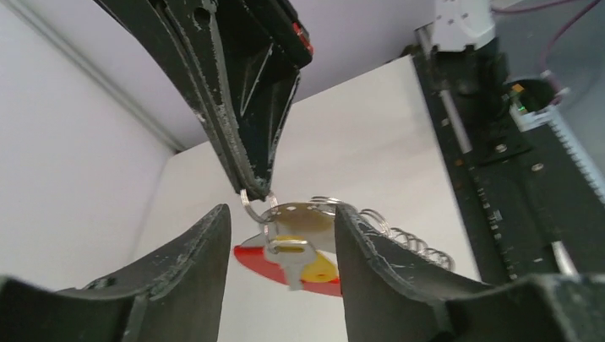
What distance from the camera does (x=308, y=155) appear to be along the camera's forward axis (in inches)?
29.23

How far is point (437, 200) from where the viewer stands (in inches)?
21.36

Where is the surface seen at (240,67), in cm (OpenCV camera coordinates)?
(-3.1, -5.2, 17.8)

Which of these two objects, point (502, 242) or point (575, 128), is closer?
point (502, 242)

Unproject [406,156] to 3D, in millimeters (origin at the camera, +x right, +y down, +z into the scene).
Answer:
(173, -24, 620)

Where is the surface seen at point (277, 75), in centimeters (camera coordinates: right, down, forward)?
(-1.4, -5.2, 19.6)

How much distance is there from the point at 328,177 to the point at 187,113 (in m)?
0.515

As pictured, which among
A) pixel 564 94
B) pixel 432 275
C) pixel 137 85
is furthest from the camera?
pixel 137 85

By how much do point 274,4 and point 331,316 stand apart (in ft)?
1.452

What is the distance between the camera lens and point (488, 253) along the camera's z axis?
46.7cm

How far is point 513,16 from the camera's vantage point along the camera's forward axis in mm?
700

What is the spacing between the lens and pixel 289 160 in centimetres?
76.3

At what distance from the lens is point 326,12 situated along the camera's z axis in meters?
0.779

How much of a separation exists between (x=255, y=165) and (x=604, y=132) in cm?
51.9

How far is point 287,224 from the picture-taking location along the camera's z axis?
0.170m

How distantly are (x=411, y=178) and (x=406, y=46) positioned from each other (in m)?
0.393

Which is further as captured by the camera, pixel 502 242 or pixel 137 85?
pixel 137 85

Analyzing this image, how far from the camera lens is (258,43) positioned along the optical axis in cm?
18.5

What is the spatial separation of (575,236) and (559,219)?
0.024m

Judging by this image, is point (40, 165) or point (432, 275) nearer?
point (432, 275)

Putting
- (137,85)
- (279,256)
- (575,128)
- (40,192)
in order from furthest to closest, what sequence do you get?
(137,85) > (40,192) > (575,128) > (279,256)

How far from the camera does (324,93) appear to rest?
847 millimetres

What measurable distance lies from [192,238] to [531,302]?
8.8 centimetres
